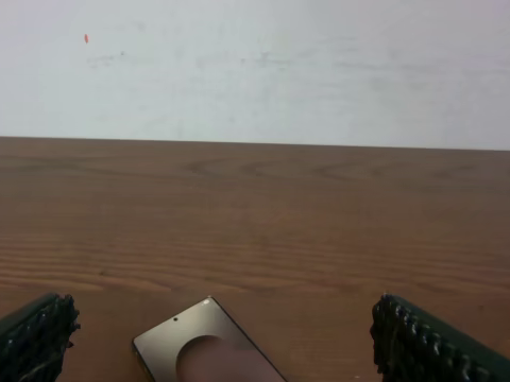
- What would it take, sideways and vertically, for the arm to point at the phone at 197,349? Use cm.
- 2.1 centimeters to the left; 15.3 centimeters down
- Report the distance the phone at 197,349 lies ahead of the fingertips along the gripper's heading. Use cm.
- 11.3 centimeters
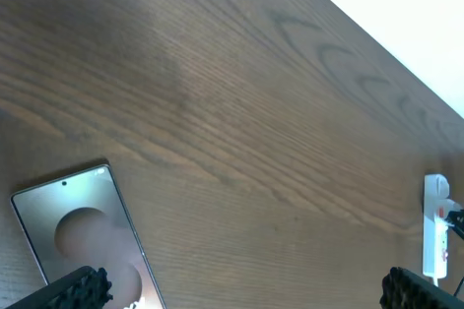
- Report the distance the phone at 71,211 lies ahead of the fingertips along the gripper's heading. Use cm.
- 15.5 centimeters
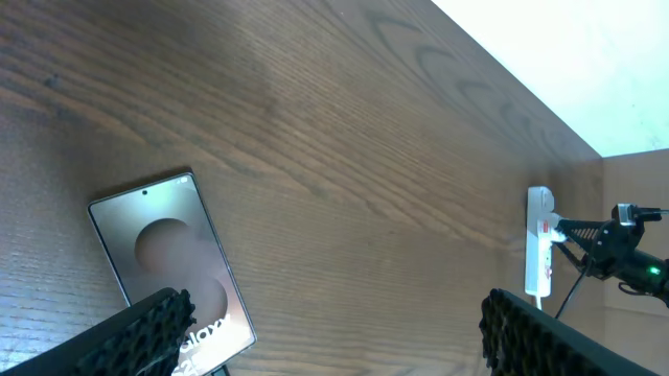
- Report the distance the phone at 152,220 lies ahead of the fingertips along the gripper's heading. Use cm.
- 15.7 centimeters
